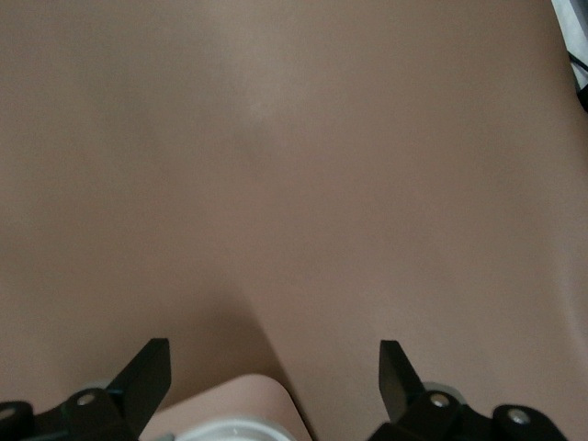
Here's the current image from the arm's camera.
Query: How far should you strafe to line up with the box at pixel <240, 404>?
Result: About 4.3 cm to the left.
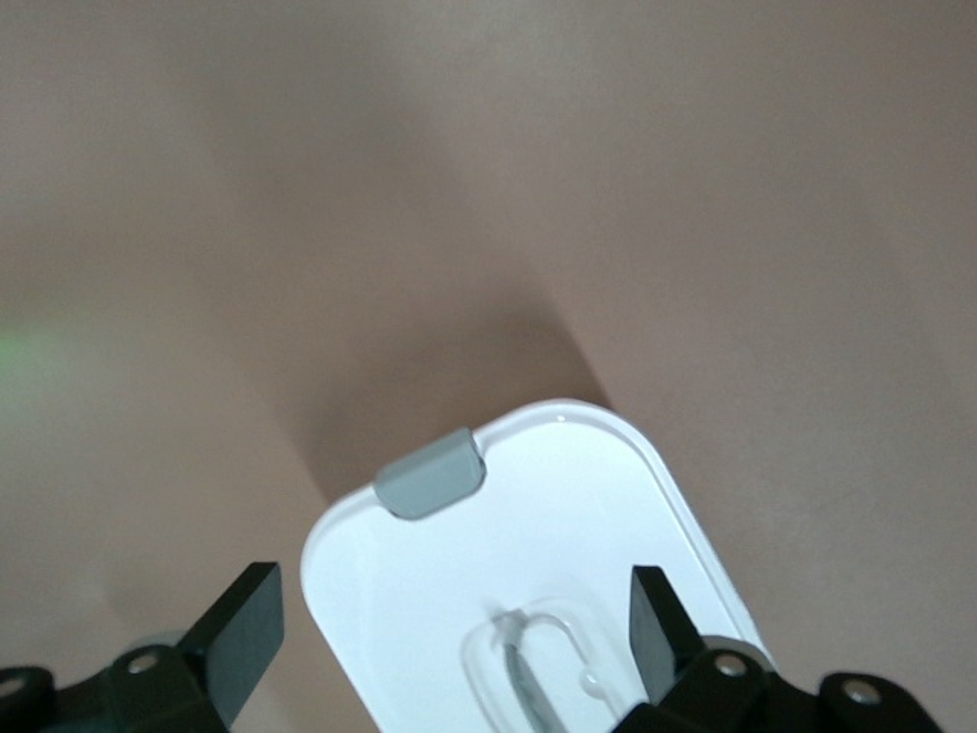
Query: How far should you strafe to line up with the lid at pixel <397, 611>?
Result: About 4.8 cm to the left.
